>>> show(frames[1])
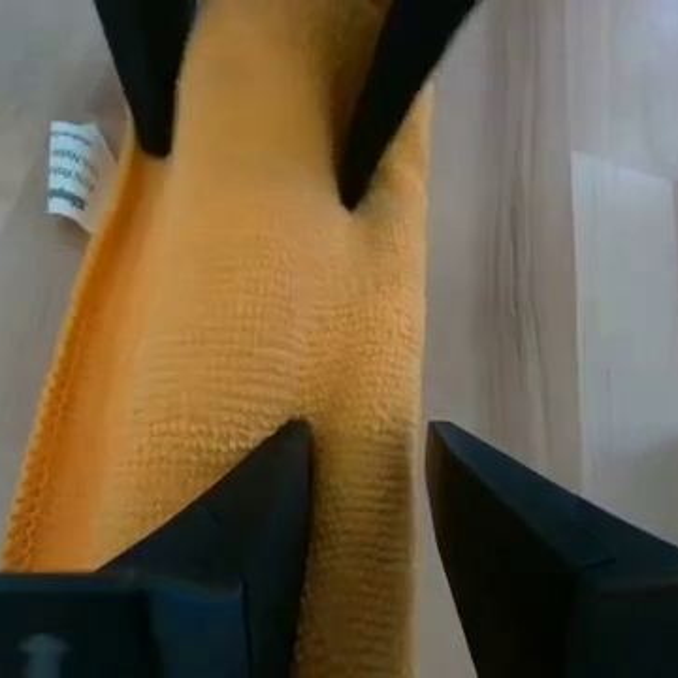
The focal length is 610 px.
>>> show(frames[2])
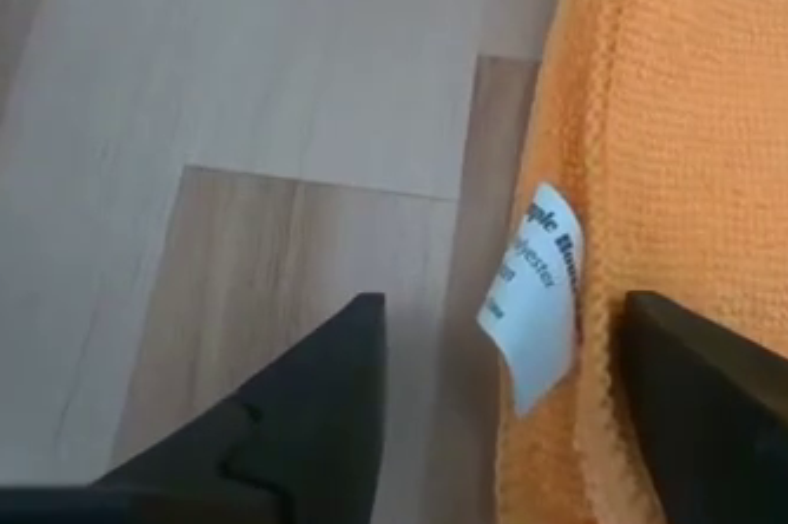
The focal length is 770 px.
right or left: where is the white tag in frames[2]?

right

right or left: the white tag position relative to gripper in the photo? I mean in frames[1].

left

